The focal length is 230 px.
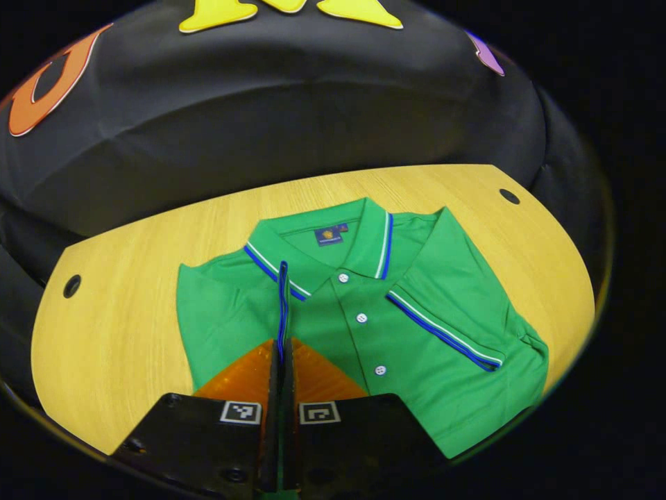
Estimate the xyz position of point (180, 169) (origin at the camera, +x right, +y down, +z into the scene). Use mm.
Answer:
(-225, -144, 258)

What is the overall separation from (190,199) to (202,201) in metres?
0.025

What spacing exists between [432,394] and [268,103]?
1.336 ft

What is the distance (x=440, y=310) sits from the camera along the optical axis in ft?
0.592

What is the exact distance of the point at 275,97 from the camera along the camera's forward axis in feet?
0.757

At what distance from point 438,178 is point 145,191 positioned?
510mm

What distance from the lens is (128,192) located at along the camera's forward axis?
0.785 ft

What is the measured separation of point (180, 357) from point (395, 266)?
0.229 metres

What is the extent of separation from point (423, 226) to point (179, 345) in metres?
0.303

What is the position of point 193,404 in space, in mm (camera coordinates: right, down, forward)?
(-47, 67, 51)

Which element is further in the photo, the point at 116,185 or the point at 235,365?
the point at 116,185

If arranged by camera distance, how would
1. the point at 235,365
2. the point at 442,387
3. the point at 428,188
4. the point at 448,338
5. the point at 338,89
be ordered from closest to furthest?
the point at 235,365
the point at 442,387
the point at 448,338
the point at 338,89
the point at 428,188

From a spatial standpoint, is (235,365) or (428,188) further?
(428,188)

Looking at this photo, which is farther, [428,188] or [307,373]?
[428,188]

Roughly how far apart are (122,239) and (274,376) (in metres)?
0.366

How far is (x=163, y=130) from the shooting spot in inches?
7.88

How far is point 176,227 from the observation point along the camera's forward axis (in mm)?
266

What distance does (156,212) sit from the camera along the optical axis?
0.292 meters

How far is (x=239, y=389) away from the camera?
0.075 m

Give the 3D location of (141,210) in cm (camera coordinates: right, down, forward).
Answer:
(-32.8, -8.3, 27.5)

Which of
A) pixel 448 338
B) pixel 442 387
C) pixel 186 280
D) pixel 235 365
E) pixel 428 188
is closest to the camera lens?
pixel 235 365

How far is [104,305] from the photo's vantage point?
16.0 centimetres

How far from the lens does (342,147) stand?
0.327m
